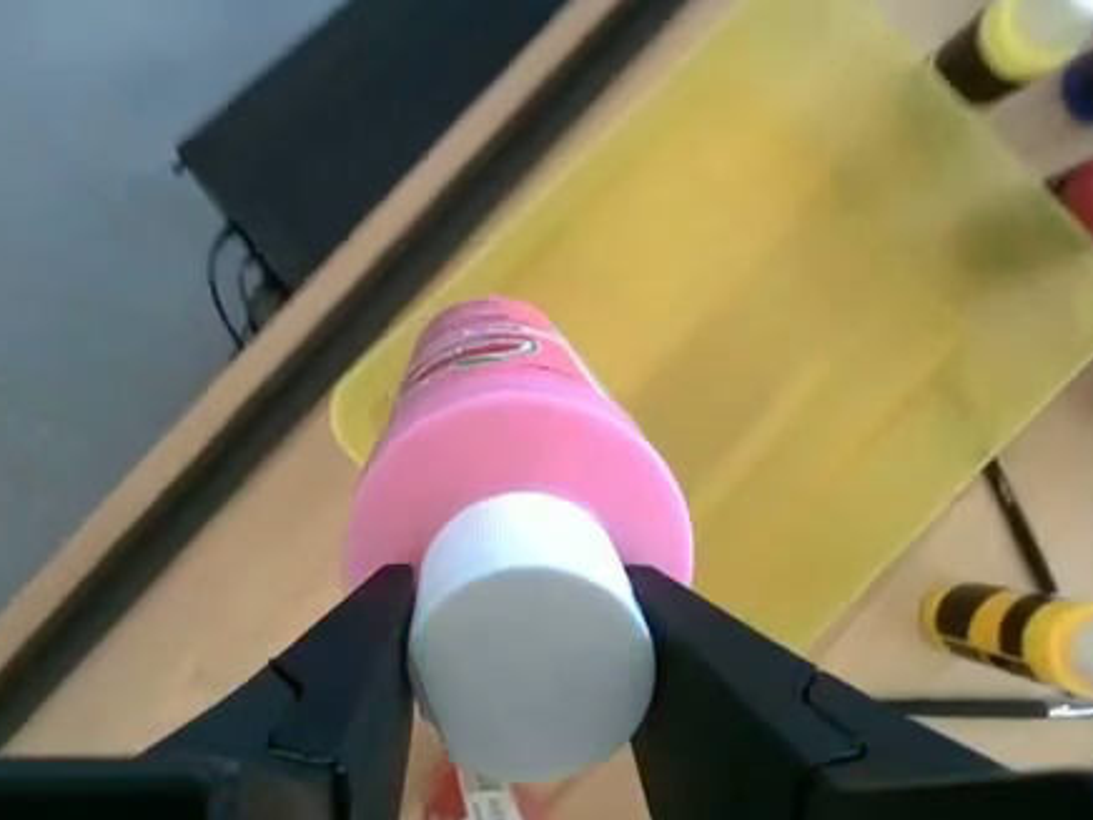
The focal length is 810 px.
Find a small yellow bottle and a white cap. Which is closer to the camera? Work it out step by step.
Small yellow bottle: at (1061, 640), depth ≈ 28.5 cm
White cap: at (532, 638), depth ≈ 8.5 cm
Compare the depths: 8.5 < 28.5
Closer to the camera: white cap
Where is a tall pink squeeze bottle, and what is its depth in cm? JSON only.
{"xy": [520, 497], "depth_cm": 9.9}
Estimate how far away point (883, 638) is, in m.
0.360
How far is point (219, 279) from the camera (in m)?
1.178
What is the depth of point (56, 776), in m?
0.035
